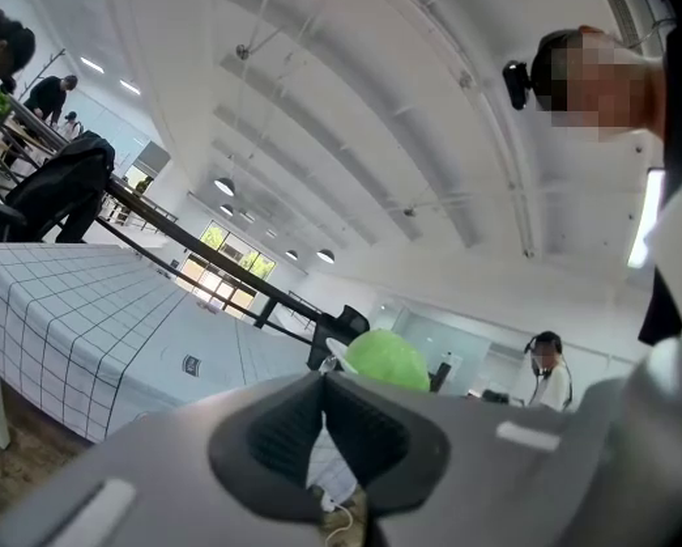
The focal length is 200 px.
How far off is the spot at pixel (x=493, y=202) from the spot at pixel (x=324, y=93), in feet? Digits only.
9.9
How far off is the spot at pixel (x=478, y=224) from the spot at pixel (x=342, y=106), in feet? Digits only.
9.9
How far off is the spot at pixel (x=311, y=130) from the spot at pixel (x=352, y=244), in feet? Digits only.
12.0
Which one is more in the foreground, the spot at pixel (x=324, y=93) or the spot at pixel (x=478, y=224)?
spot at pixel (x=324, y=93)
Does the spot at pixel (x=342, y=106) lie beyond 20 feet of the camera? (Y/N)
N
Camera-to-spot at pixel (x=440, y=219) range, in feet? Digits only.
12.0
Which is the more faraway one, the spot at pixel (x=311, y=130) or the spot at pixel (x=493, y=202)?
spot at pixel (x=311, y=130)
